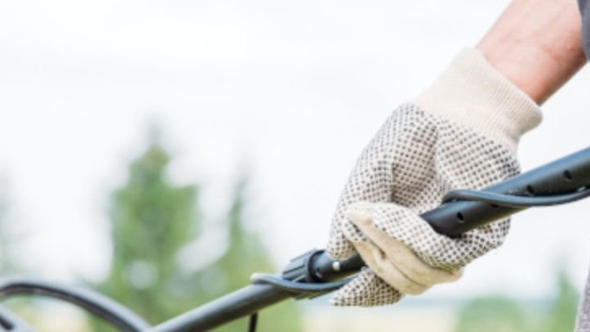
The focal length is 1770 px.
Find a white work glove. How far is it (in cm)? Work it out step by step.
Location: (421, 179)
Edges: (348, 305), (498, 71)
Apparent size = √((498 - 348)² + (305 - 71)²) = 278 px
Real size ≈ 16.0 cm
Distance from the camera = focal length × real size / apparent size = 1770 × 16.0 / 278 = 101.9 cm
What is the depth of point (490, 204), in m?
0.97
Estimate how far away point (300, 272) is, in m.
1.10
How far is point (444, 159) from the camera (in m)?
1.02
